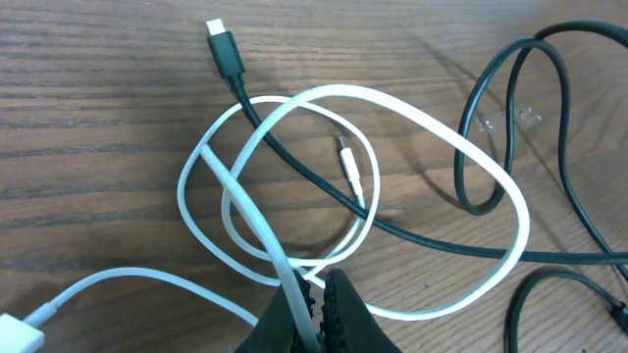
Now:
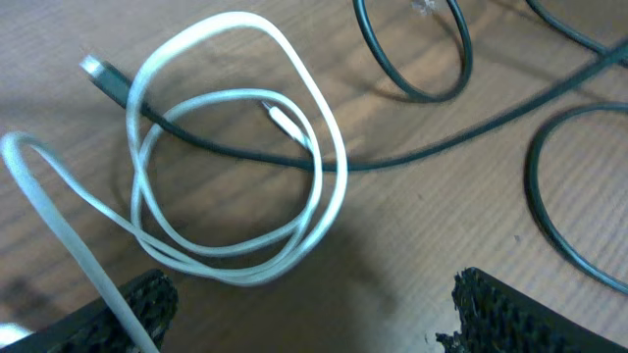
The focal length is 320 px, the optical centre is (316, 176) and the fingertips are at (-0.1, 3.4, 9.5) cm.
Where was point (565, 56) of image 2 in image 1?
[568, 224]
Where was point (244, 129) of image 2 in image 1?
[308, 152]
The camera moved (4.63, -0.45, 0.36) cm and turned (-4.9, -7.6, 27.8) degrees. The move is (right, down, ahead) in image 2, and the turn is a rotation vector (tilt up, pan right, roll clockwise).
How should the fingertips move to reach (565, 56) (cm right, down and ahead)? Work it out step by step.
Same point in image 1: (568, 224)
Lens distortion: small
With the camera's turn undone = (568, 224) rotated by (4.9, 7.6, -27.8) degrees = (632, 51)
Disparity in x = 632 - 565 = 67 px
Pixels from centre = 632 - 316 = 316 px
Depth = (focal length × move right - pixels from centre × move ahead) / disparity = (320 × 4.63 - 316 × 0.36) / 67 = (1481.6 - 113.76) / 67 = 1367.84 / 67 = 20.4 cm
Right of the camera ≈ 16.1 cm
Down from the camera ≈ -7.8 cm
From the fingertips = (right, down, depth) - fingertips = (16.1, -7.8, 20.4) - (-0.1, 3.4, 9.5) = (16.2, -11.2, 10.9) cm
Is that point where the fingertips would close? no
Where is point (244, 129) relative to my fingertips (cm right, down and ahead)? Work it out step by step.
Same point in image 1: (308, 152)
Lens distortion: small
With the camera's turn undone = (308, 152) rotated by (4.9, 7.6, -27.8) degrees = (332, 122)
Disparity in x = 332 - 244 = 88 px
Pixels from centre = 332 - 316 = 16 px
Depth = (focal length × move right - pixels from centre × move ahead) / disparity = (320 × 4.63 - 16 × 0.36) / 88 = (1481.6 - 5.76) / 88 = 1475.84 / 88 = 16.8 cm
Right of the camera = (x - centre x) × depth / focal length = (244 - 316) × 16.8 / 320 = -3.8 cm
Down from the camera = (y - centre y) × depth / focal length = (129 - 176) × 16.8 / 320 = -2.5 cm
From the fingertips = (right, down, depth) - fingertips = (-3.8, -2.5, 16.8) - (-0.1, 3.4, 9.5) = (-3.7, -5.9, 7.3) cm
Is that point where the fingertips would close? no
